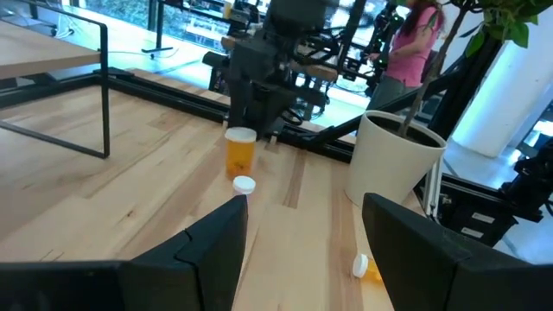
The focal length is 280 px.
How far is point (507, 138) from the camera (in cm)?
347.3
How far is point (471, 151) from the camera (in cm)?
372.3
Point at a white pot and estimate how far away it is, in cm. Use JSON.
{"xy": [392, 161], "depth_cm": 40.8}
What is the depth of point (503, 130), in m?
3.458
